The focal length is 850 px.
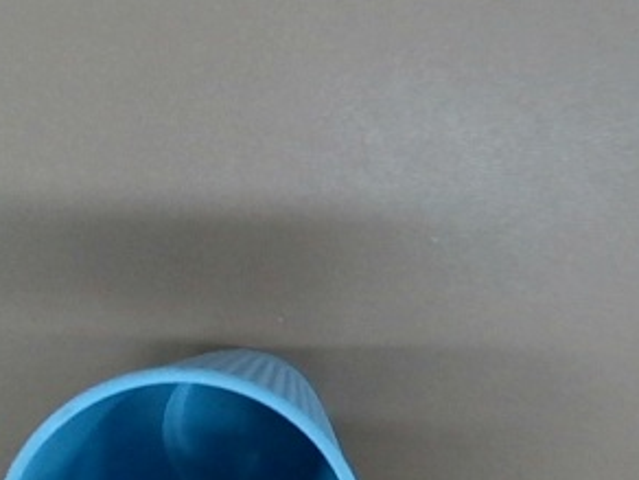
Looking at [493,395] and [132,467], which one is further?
[493,395]

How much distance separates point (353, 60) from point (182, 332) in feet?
0.350

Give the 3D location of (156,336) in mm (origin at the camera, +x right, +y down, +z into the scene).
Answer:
(-54, 33, 289)

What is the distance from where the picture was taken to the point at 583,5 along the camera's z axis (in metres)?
0.278

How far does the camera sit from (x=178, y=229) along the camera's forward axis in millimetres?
287

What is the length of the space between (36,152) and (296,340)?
10.6cm

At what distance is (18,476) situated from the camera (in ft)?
0.579

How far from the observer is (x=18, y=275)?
0.290 meters

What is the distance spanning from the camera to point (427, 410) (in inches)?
11.26

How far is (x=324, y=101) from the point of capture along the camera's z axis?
0.283m

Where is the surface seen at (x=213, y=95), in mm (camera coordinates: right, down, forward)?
(-34, -47, 284)

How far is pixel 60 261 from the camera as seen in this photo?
0.289m

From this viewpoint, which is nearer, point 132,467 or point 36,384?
point 132,467

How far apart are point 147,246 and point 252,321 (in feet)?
0.140

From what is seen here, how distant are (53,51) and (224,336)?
108 millimetres

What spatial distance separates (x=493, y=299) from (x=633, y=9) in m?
0.107

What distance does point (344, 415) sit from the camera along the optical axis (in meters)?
0.288

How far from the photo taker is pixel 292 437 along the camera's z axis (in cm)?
28.7

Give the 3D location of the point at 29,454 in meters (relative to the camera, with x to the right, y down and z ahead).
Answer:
(-0.059, 0.044, 0.176)

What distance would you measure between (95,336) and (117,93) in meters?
0.081
